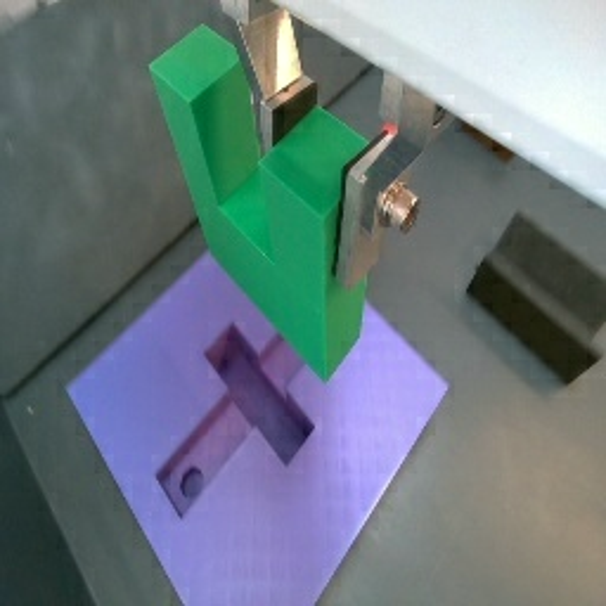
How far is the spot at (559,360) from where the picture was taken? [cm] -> Around 36.2 cm
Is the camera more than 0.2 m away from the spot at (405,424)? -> Yes
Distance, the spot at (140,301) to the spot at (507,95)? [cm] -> Around 40.2 cm
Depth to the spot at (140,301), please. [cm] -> Around 40.7 cm
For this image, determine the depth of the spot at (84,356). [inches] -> Around 15.0 in
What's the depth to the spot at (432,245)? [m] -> Around 0.438 m
